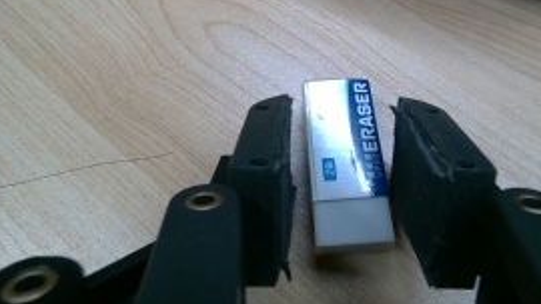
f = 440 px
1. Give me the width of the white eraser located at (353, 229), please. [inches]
About 0.6 in.
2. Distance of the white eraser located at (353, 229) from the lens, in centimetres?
About 8.2 cm.
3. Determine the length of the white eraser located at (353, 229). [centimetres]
About 3.8 cm.
